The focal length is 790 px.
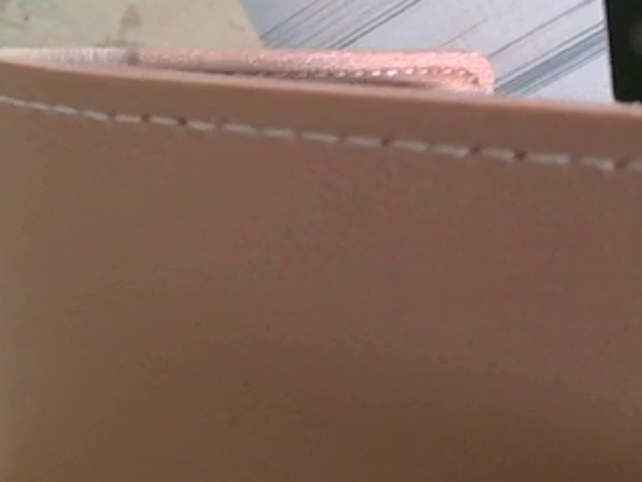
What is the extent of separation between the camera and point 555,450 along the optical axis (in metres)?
0.06

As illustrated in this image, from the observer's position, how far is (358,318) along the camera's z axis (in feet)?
0.20

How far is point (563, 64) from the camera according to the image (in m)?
0.66

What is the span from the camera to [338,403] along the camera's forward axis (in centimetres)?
6.4

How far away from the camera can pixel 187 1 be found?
0.60 m

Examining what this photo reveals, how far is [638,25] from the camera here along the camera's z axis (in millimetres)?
175

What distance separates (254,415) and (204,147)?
22 millimetres

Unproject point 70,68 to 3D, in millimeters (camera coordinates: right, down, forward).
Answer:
(-20, -14, 66)

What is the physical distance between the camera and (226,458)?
6.8 cm

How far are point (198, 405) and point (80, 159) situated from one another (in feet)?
0.07

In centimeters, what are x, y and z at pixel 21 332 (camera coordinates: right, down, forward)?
(-2.6, 0.8, 7.3)

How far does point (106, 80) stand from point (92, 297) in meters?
0.02

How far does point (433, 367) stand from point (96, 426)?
0.101 ft

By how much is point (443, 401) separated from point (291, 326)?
1.3cm

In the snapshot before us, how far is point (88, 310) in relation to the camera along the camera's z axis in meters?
0.07

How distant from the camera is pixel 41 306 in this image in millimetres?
71

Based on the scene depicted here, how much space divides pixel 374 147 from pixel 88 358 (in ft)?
0.10

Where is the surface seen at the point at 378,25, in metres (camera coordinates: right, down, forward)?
(0.053, -0.193, 0.704)
